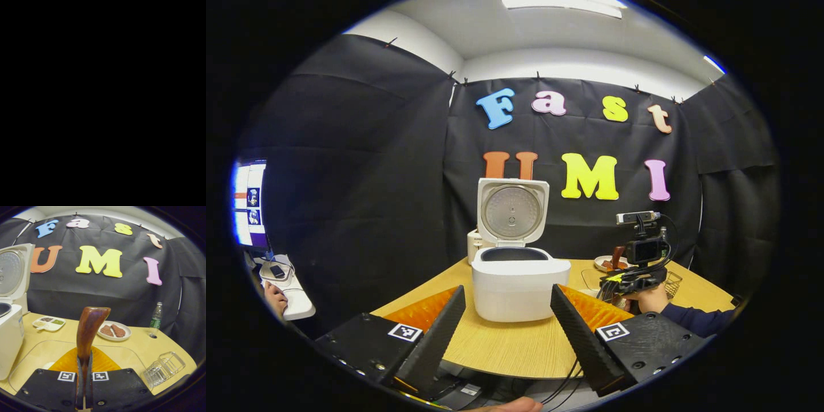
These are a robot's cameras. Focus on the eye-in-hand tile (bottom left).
From this vantage point, how far off is the wooden spoon at 89,329? (Unit: cm) -> 9.1 centimeters from the camera.
Tell me the depth offset from the spot at 41,331 to the divided tray at 49,323. (Unit: cm) -> By about 7.8 centimeters.
Along the viewing direction, how far away is the spot at 120,260? (Unit: cm) -> Around 65.3 centimeters.
Tell me which of the bottle at 156,319 and the spot at 123,353 sits nearer to the lens. -> That's the spot at 123,353.
farther from camera: the spot at 146,339 or the spot at 29,282? -> The spot at 29,282 is the farther one.
I'm checking: the spot at 109,285 further than 140 centimeters from the camera? (yes/no) -> no
